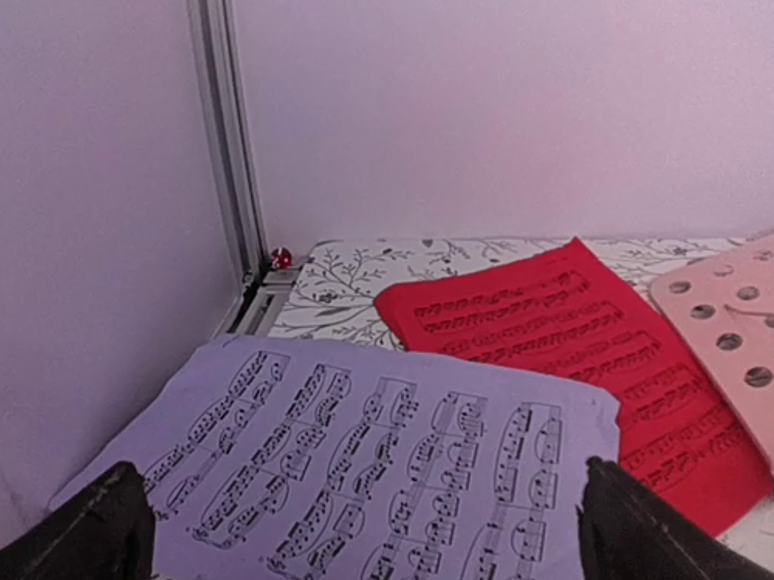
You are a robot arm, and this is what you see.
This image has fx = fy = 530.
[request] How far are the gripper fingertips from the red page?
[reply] 13.0 inches
